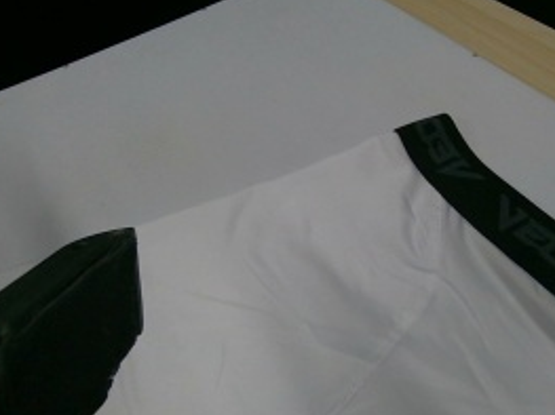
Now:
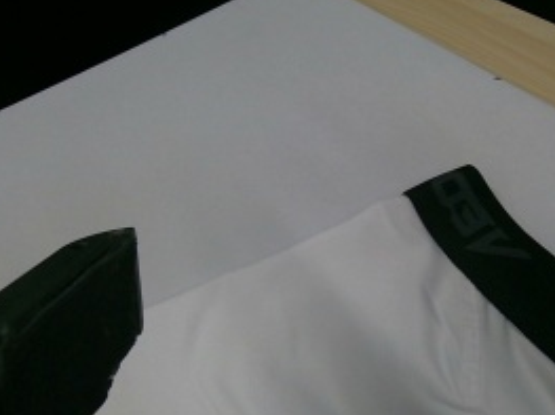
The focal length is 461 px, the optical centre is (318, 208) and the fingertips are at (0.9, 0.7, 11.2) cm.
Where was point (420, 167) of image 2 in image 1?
[408, 116]
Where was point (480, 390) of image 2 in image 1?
[438, 258]
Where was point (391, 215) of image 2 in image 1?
[384, 145]
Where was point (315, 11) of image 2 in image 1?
out of view
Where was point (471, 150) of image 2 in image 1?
[449, 105]
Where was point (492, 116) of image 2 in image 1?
[468, 82]
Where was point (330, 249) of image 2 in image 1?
[333, 170]
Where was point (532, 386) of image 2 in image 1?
[476, 258]
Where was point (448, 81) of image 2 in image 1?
[435, 54]
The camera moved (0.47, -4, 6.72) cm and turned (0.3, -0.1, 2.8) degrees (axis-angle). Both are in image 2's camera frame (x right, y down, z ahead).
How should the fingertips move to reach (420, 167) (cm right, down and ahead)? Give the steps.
Same point in image 1: (408, 116)
Lens distortion: small
Without the rotation = (408, 116) rotated by (-0.3, 0.1, -2.8) degrees = (404, 114)
Parallax in y = 114 - 167 = -53 px
Pixels from centre = 114 - 208 = -94 px
Depth = (focal length × move down - pixels from centre × move ahead) / parallax = (461 × (-4) - (-94) × 6.72) / (-53) = (-1844 - (-631.68)) / (-53) = -1212.32 / (-53) = 22.9 cm
Right of the camera = (x - centre x) × depth / focal length = (420 - 318) × 22.9 / 461 = 5.1 cm
Down from the camera = (y - centre y) × depth / focal length = (167 - 208) × 22.9 / 461 = -2.0 cm
Offset = (right, down, depth) - fingertips = (5.1, -2.0, 22.9) - (0.9, 0.7, 11.2) = (4.2, -2.7, 11.7) cm
Between the fingers? no
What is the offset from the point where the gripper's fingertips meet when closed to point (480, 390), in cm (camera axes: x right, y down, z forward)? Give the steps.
Same point in image 1: (438, 258)
Lens distortion: small
Without the rotation = (438, 258) rotated by (-0.3, 0.1, -2.8) degrees = (441, 255)
Parallax in y = 255 - 390 = -135 px
Pixels from centre = 255 - 208 = 47 px
Depth = (focal length × move down - pixels from centre × move ahead) / parallax = (461 × (-4) - 47 × 6.72) / (-135) = (-1844 - 315.84) / (-135) = -2159.84 / (-135) = 16.0 cm
Right of the camera = (x - centre x) × depth / focal length = (480 - 318) × 16.0 / 461 = 5.6 cm
Down from the camera = (y - centre y) × depth / focal length = (390 - 208) × 16.0 / 461 = 6.3 cm
Offset = (right, down, depth) - fingertips = (5.6, 6.3, 16.0) - (0.9, 0.7, 11.2) = (4.7, 5.6, 4.8) cm
Between the fingers? no
